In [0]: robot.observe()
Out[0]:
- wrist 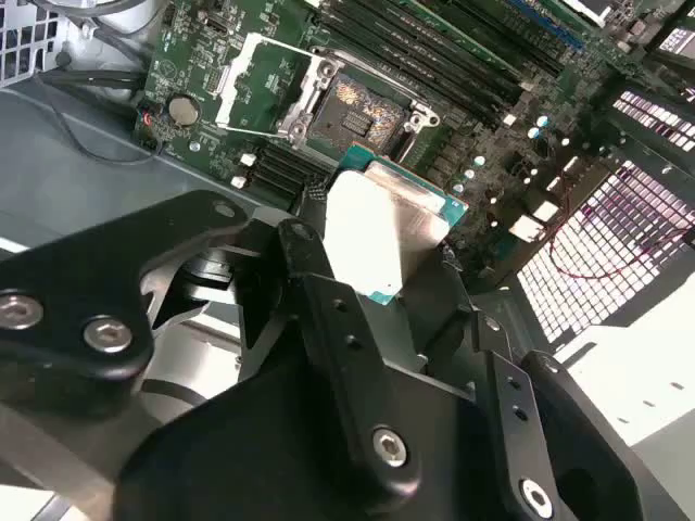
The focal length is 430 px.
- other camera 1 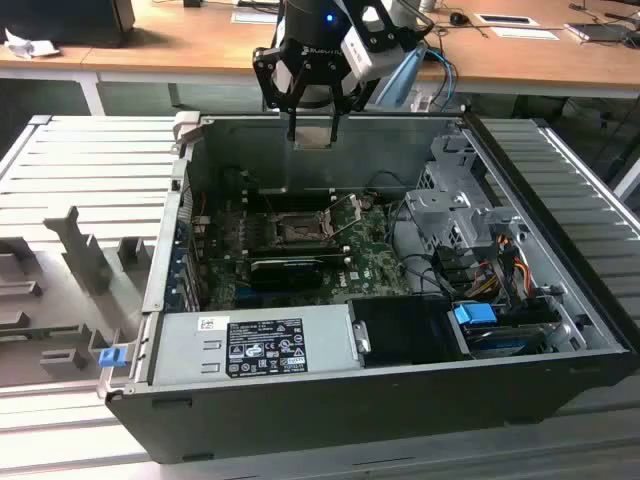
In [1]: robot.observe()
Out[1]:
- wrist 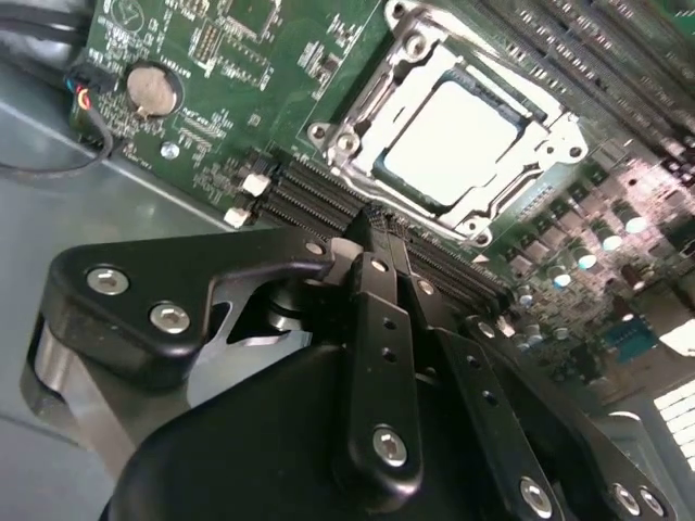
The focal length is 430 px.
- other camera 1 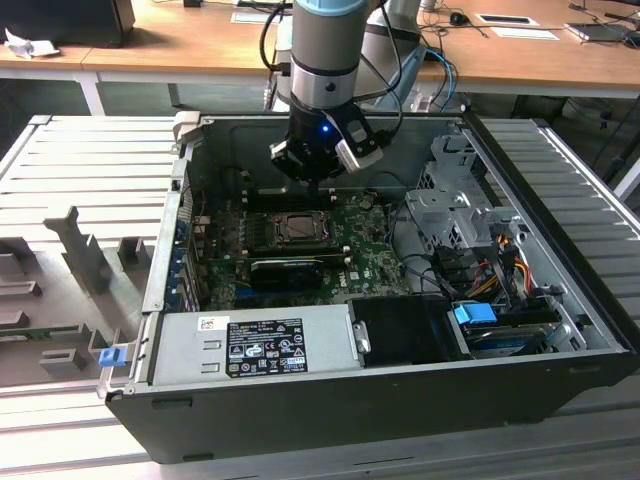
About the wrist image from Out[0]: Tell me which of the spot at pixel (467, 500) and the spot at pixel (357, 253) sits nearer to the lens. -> It's the spot at pixel (467, 500).
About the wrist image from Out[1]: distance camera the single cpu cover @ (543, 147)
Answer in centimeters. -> About 17.5 centimeters from the camera.
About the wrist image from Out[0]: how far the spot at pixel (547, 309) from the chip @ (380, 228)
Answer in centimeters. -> I get 20.1 centimeters.
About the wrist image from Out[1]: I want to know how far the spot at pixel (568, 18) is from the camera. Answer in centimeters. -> The camera is 15.1 centimeters from the spot at pixel (568, 18).
